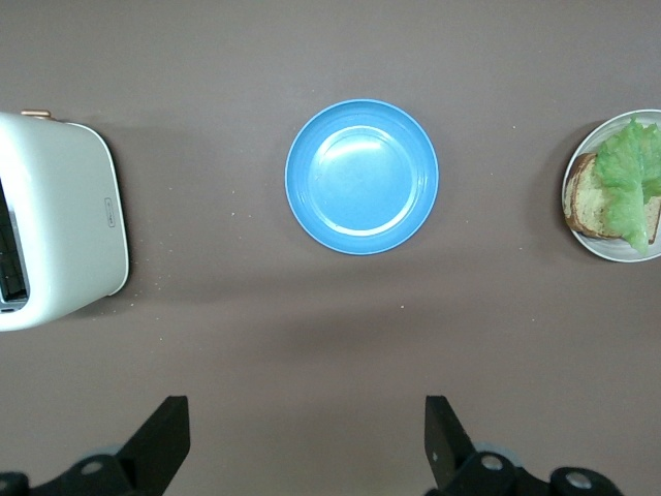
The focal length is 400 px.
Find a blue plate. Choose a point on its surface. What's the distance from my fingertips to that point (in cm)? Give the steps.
Where the fingertips would meet: at (308, 403), depth ≈ 16.4 cm
Blue plate: at (362, 173), depth ≈ 53.1 cm
Forward = object depth - fingertip depth = 53.1 - 16.4 = 36.7 cm
Right of the fingertips ≈ 4.8 cm
Down from the fingertips ≈ -16.7 cm
Total distance = √(forward² + right² + down²) = √(36.7² + 4.8² + (-16.7)²) = 40.6 cm
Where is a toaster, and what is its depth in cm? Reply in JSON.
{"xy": [63, 233], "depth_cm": 41.7}
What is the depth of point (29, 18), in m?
0.505
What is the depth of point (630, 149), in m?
0.479
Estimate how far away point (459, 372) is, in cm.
59.0
